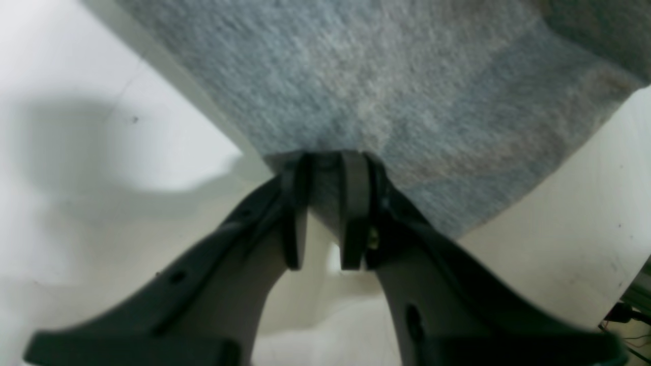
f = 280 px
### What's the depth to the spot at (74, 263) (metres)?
approximately 0.113 m

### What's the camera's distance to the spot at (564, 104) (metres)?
approximately 0.123 m

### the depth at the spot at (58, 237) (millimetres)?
approximately 110 mm

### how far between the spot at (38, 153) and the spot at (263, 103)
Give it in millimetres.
approximately 86 mm

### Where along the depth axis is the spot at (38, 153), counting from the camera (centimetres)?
approximately 10.2 cm

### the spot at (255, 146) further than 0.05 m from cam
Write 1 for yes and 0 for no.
1

